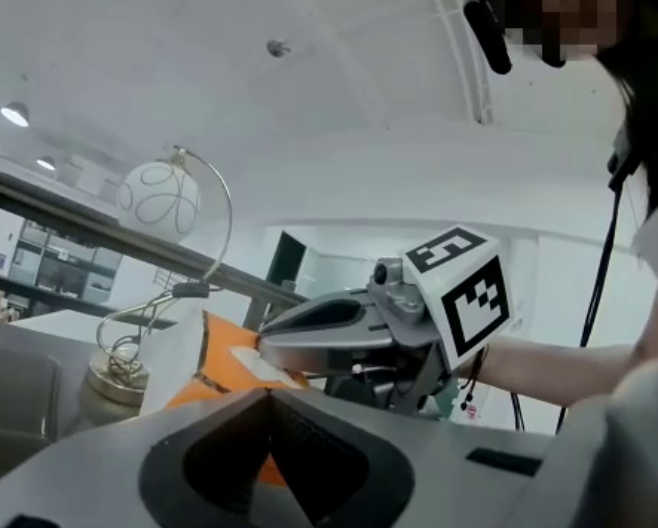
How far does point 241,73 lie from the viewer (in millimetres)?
2264

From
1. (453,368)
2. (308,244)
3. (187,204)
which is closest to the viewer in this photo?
(453,368)

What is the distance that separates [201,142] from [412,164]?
10.917ft

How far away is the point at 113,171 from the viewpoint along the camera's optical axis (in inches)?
135.52

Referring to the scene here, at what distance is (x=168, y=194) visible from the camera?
0.237 m

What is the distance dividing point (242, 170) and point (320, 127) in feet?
5.654

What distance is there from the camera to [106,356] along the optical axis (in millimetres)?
219

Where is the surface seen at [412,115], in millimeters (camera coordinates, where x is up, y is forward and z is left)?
(1839, 2610, -1110)

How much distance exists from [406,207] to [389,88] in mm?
1412

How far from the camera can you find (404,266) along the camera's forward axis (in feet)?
0.595

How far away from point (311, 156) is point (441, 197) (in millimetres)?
1973

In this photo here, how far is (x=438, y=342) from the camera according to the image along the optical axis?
0.138 metres

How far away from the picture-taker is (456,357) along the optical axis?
0.454 ft

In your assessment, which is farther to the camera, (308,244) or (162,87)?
(308,244)

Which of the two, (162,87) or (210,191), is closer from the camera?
(162,87)

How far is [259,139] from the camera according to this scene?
129.88 inches

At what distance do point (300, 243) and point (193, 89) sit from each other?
3308 mm

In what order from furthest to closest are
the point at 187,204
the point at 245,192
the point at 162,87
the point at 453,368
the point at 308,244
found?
the point at 308,244 → the point at 245,192 → the point at 162,87 → the point at 187,204 → the point at 453,368

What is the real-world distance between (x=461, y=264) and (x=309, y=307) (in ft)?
0.411

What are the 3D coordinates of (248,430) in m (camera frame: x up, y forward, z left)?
(-0.070, 0.075, 0.030)

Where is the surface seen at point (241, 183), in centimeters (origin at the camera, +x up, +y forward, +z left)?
(158.2, 398.2, 162.0)

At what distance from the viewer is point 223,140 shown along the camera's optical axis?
3.271 m

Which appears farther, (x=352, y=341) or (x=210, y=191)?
(x=210, y=191)
